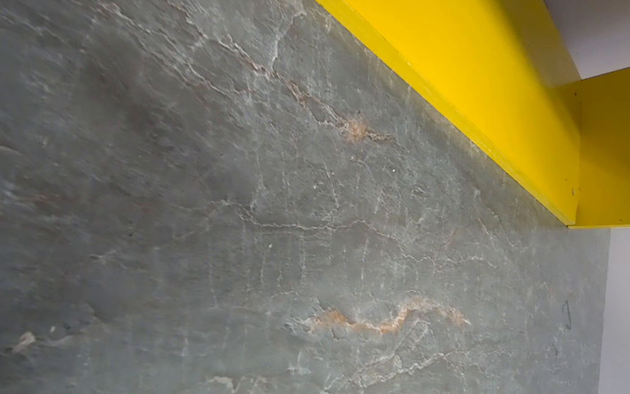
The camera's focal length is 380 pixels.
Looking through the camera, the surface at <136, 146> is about 0.14 m away.
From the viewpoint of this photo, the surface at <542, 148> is 0.41 m away.
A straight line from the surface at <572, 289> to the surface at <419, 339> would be 0.39 m long.
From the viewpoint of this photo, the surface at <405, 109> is 0.26 m away.
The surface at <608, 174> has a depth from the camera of 0.49 m.
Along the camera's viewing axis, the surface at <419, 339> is 0.25 m out.
